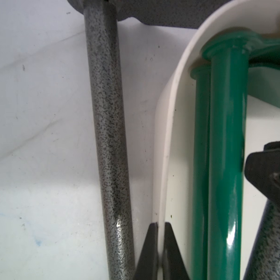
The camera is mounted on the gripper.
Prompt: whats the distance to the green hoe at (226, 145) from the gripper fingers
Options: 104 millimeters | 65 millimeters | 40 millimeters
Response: 65 millimeters

